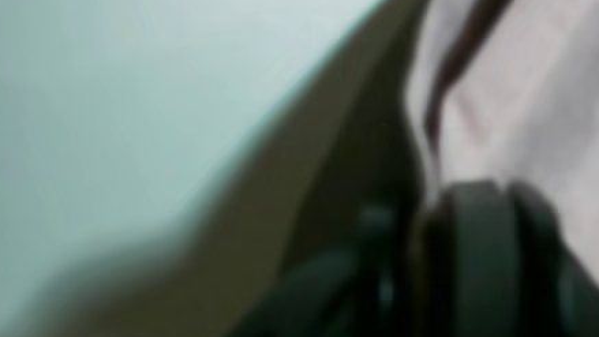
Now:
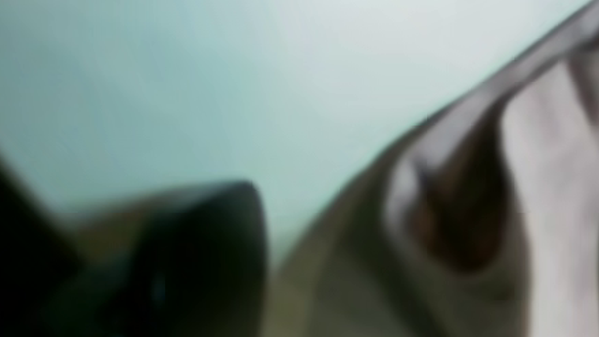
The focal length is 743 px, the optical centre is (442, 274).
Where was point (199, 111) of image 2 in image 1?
out of view
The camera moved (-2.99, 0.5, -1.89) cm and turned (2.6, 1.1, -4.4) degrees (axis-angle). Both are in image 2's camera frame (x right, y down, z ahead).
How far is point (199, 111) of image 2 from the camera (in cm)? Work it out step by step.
In image 1: out of view, so can't triangulate
Estimated depth ≈ 11.3 cm
